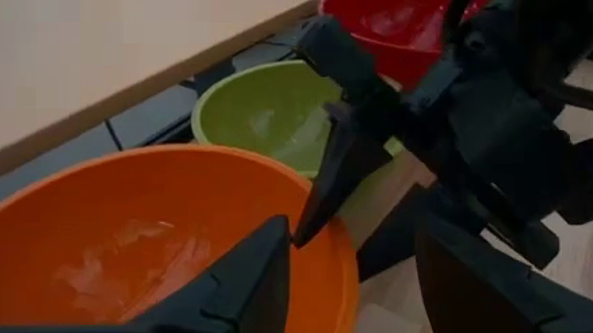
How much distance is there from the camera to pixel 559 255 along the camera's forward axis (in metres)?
0.34

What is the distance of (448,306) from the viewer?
84 mm

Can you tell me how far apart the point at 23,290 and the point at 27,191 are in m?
0.06

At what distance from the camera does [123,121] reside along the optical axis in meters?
0.50

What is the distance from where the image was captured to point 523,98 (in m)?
0.18

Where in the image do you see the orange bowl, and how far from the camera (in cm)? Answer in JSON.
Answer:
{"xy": [117, 251], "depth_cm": 30.2}

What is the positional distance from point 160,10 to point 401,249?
65.1cm

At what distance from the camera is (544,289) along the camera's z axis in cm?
6.7

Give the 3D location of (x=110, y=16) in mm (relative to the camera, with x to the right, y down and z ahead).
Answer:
(-299, -241, 717)

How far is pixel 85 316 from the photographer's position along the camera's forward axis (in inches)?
10.88

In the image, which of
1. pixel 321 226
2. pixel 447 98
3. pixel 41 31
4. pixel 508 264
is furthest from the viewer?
pixel 41 31

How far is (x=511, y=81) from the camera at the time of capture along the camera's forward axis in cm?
19.5

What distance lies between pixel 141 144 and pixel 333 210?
294 millimetres

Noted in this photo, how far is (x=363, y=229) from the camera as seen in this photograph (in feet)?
1.21

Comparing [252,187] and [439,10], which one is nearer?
[252,187]

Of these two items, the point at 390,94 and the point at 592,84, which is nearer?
the point at 390,94

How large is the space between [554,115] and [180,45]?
0.52m

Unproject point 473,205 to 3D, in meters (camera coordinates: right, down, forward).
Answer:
(0.093, 0.020, 0.227)
